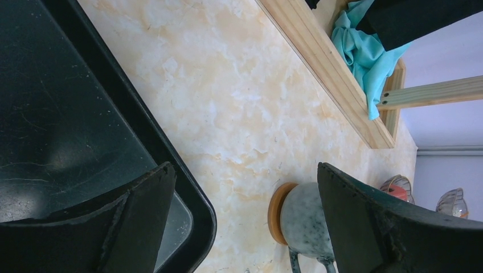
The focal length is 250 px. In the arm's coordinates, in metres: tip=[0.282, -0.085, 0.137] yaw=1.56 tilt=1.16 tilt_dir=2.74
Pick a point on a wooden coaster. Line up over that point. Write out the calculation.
Wooden coaster: at (281, 193)
Where the gripper would land: (161, 169)
Error right in the image ≈ 0.172 m
Error up in the image ≈ -0.031 m
Image right, in the arm's axes = (cos(yaw), sin(yaw)) = (cos(1.56), sin(1.56)) = (0.011, 1.000)
Image up, in the arm's axes = (-sin(yaw), cos(yaw)) = (-1.000, 0.011)
Move = error right × image right + error up × image up = 0.172 × (0.011, 1.000) + (-0.031) × (-1.000, 0.011) = (0.033, 0.172) m
Target = tip + move = (0.282, -0.085) + (0.033, 0.172) = (0.315, 0.087) m
Distance to move = √(0.033² + 0.172²) = 0.175 m
Lined up to begin with (within 0.02 m)? 0.175 ≥ 0.02, so no
